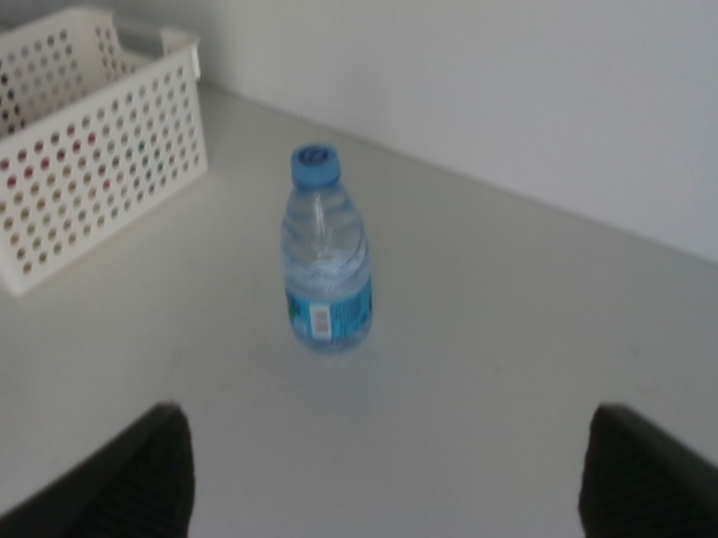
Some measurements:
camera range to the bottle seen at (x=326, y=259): 45.9cm
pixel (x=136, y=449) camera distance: 9.6cm
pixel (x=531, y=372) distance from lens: 51.0cm
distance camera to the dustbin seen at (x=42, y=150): 53.4cm
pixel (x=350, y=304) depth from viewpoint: 49.0cm
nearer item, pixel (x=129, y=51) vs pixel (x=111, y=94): Pixel (x=111, y=94)
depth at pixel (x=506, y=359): 52.0cm
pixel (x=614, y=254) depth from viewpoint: 61.0cm
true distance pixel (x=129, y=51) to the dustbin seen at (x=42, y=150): 21.2cm
